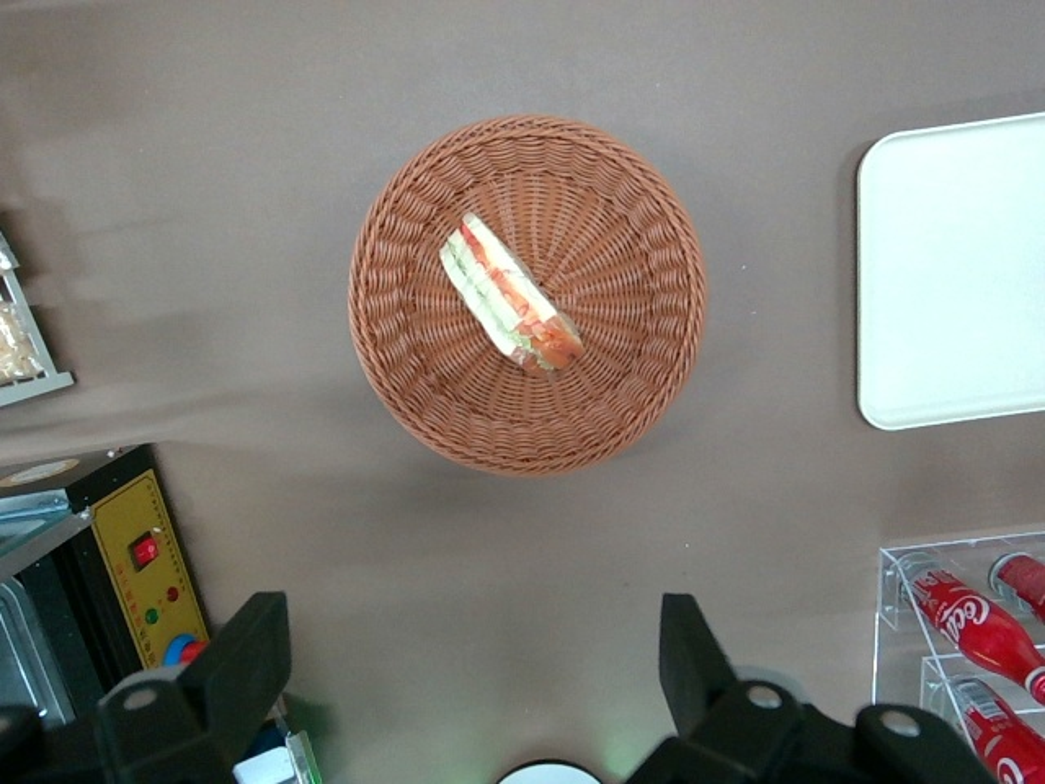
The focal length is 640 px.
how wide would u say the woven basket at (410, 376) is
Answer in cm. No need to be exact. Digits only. 29
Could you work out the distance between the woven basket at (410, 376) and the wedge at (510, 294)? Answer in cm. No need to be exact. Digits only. 14
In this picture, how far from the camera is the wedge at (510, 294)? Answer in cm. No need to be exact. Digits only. 46
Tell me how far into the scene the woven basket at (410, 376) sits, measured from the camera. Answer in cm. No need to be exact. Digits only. 56
